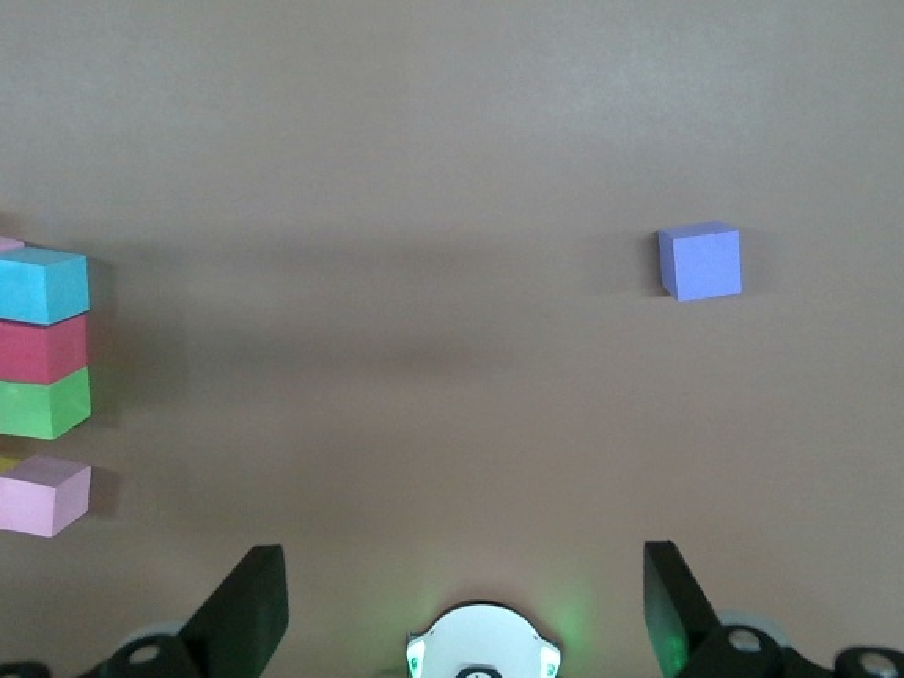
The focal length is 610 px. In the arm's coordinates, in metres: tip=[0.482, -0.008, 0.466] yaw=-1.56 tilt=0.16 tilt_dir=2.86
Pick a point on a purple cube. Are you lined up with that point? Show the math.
Purple cube: pixel (698, 258)
Going straight down, the gripper lands at: (513, 262)
Gap right in the picture ≈ 0.171 m
Gap up in the picture ≈ 0.012 m
Picture right, in the arm's axes = (cos(yaw), sin(yaw)) = (cos(-1.56), sin(-1.56)) = (0.011, -1.000)
Picture up, in the arm's axes = (-sin(yaw), cos(yaw)) = (1.000, 0.011)
Move = gap right × picture right + gap up × picture up = 0.171 × (0.011, -1.000) + 0.012 × (1.000, 0.011) = (0.014, -0.171) m
Target = tip + move = (0.482, -0.008) + (0.014, -0.171) = (0.496, -0.179) m
Length of the move = √(0.014² + (-0.171)²) = 0.172 m
Lined up (within 0.02 m)? 0.172 ≥ 0.02, so no
